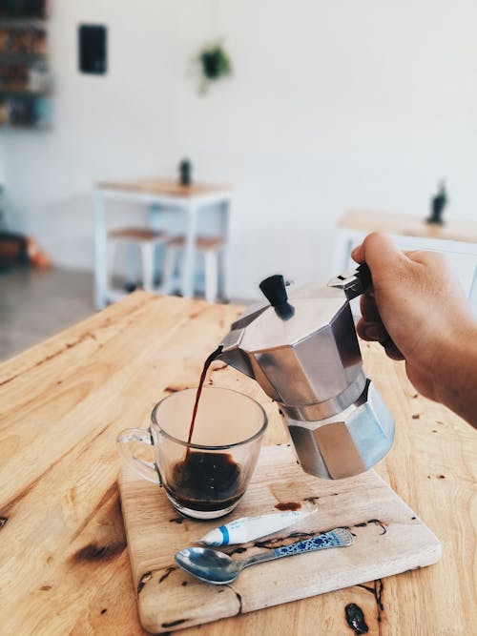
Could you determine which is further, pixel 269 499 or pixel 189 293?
pixel 189 293

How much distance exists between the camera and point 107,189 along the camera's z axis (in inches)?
122

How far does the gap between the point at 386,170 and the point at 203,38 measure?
1.61 metres

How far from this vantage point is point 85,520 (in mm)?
551

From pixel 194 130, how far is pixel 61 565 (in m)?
3.69

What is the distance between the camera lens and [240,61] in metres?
3.53

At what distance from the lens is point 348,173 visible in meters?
3.53

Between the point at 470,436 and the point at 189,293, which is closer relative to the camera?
the point at 470,436

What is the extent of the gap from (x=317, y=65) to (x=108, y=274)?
7.56ft

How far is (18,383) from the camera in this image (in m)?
0.82

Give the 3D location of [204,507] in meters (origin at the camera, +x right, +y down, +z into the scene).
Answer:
(-0.04, 0.20, 0.54)

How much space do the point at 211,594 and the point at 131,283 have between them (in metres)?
3.59

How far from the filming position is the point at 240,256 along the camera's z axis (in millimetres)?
3926

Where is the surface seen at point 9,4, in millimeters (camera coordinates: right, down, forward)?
(-1809, -2474, 3939)

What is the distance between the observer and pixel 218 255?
402cm

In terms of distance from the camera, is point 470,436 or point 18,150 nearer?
point 470,436

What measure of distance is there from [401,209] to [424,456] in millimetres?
3050

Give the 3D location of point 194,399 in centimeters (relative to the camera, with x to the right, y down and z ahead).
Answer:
(-5, 10, 61)

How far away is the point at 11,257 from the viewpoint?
4363 millimetres

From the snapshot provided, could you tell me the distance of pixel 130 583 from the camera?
479mm

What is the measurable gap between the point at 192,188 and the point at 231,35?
115 cm

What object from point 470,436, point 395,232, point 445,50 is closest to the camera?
point 470,436

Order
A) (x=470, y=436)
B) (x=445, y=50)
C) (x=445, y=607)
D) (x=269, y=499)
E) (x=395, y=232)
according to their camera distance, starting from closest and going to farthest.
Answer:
(x=445, y=607), (x=269, y=499), (x=470, y=436), (x=395, y=232), (x=445, y=50)
